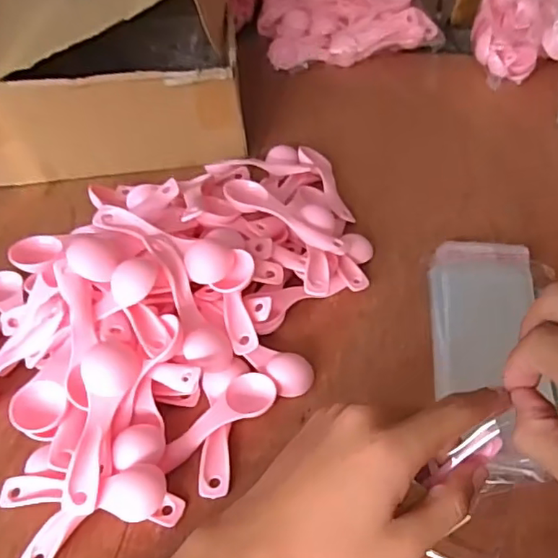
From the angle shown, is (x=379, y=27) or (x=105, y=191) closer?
(x=105, y=191)

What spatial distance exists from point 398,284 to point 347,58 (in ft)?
1.403

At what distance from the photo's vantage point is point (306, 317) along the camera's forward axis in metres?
0.481

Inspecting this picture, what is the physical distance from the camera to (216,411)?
1.339ft

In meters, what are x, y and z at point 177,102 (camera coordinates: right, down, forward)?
(-0.093, -0.162, 0.623)

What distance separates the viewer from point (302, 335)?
18.36 inches

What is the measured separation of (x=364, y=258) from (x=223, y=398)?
0.613ft

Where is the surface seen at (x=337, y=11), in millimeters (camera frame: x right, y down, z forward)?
(86, -342, 843)

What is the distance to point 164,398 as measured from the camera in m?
0.422

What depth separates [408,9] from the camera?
32.28 inches

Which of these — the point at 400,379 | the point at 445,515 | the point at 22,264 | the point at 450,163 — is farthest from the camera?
the point at 450,163

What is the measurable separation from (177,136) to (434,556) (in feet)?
1.644

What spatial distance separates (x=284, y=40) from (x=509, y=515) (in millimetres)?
698

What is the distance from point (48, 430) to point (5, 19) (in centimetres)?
49.0

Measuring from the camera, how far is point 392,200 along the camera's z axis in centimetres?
59.0

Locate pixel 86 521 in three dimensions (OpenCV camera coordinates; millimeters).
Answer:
(-124, 158, 362)

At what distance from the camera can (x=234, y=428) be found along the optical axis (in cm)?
40.5

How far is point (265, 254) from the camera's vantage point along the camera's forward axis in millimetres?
487

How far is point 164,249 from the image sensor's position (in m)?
0.460

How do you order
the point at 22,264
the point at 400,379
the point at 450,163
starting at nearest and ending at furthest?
the point at 400,379 → the point at 22,264 → the point at 450,163

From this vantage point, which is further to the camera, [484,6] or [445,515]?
[484,6]

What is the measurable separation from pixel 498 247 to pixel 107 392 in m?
0.351
